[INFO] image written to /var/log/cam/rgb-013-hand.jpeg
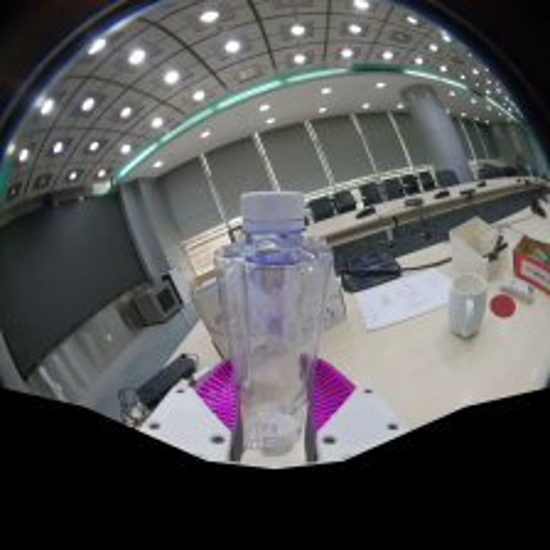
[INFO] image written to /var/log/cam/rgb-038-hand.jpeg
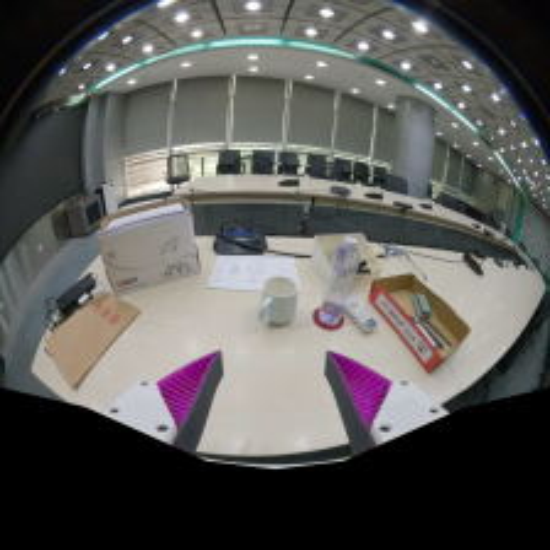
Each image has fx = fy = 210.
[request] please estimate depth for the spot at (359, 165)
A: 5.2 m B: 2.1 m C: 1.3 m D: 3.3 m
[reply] A
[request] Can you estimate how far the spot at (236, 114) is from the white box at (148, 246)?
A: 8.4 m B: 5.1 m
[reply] B
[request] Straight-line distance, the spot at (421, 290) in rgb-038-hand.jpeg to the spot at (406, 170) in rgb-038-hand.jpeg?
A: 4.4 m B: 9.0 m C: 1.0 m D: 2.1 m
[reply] A
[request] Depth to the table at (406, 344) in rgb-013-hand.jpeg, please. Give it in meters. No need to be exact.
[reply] 0.4 m
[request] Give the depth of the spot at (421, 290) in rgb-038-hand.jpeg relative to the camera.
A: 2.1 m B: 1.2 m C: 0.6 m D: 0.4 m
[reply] C
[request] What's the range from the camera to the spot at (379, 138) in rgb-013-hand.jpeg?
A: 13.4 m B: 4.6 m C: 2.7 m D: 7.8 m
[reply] B
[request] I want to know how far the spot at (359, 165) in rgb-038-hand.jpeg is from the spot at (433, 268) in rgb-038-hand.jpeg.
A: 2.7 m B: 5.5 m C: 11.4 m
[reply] B
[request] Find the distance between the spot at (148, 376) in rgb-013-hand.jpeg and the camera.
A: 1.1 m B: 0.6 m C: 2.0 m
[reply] C
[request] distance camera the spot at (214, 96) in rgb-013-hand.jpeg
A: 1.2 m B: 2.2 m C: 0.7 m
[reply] B
